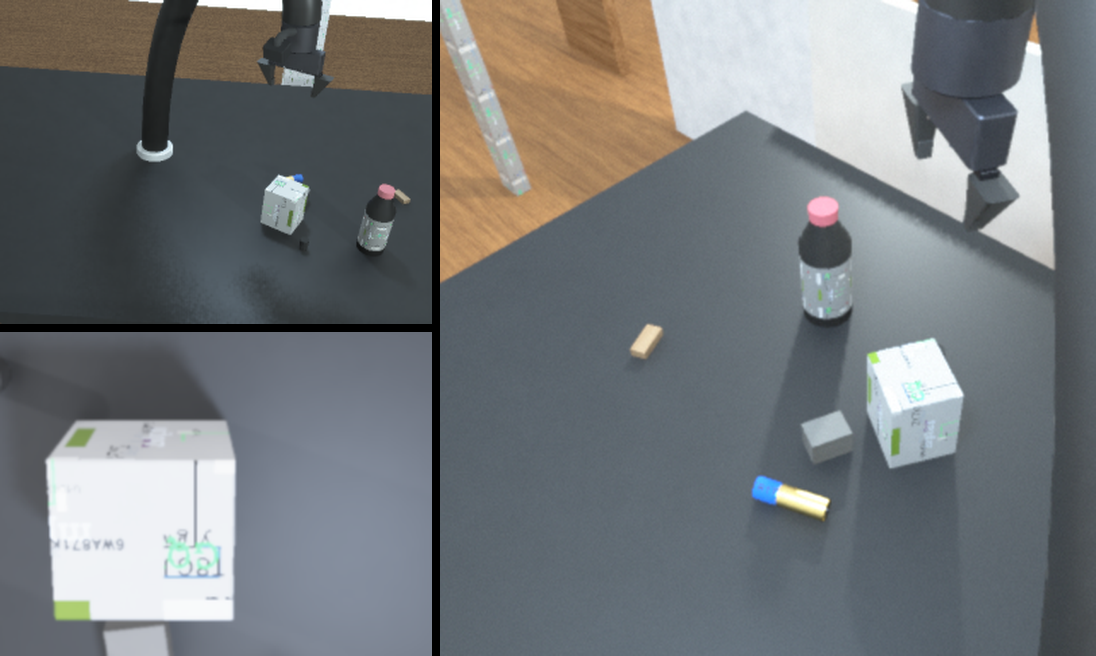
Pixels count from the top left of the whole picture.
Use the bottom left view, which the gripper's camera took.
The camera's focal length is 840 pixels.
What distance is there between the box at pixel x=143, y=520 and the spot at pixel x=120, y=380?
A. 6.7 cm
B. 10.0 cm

B.

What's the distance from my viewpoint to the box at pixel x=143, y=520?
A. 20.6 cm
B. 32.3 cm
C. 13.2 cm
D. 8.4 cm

B.

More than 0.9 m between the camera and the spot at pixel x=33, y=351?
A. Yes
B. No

B.

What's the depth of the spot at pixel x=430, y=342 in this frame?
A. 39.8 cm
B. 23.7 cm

A.

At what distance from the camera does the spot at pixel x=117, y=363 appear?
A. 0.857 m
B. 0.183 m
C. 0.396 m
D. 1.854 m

C.

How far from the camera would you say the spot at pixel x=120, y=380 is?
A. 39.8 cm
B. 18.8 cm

A.

